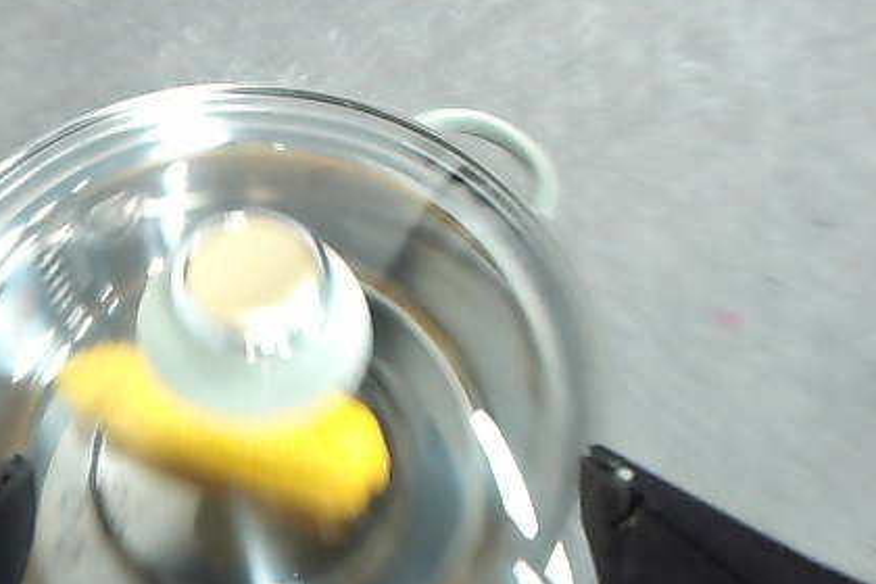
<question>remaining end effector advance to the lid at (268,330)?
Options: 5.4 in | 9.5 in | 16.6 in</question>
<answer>5.4 in</answer>
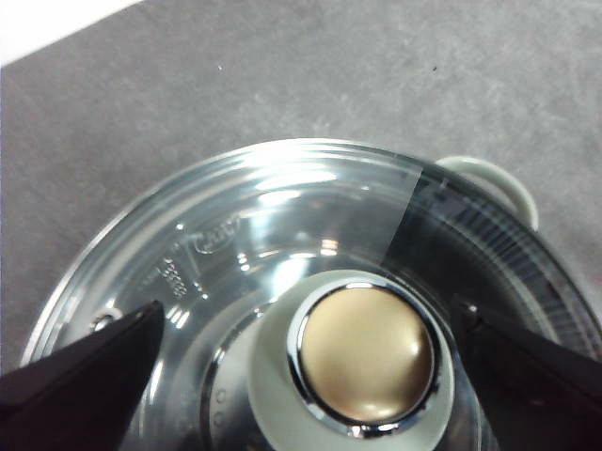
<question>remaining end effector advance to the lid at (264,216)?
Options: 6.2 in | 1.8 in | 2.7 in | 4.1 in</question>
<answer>4.1 in</answer>
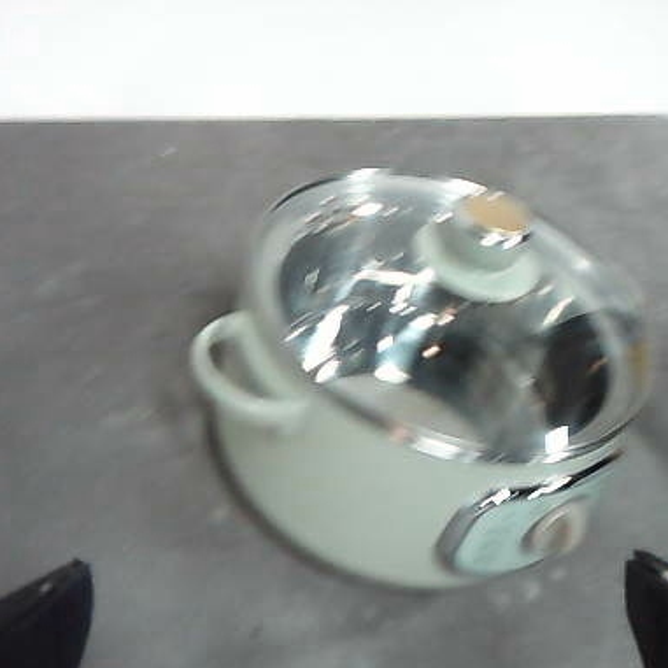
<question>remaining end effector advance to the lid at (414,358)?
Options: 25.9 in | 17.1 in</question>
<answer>17.1 in</answer>
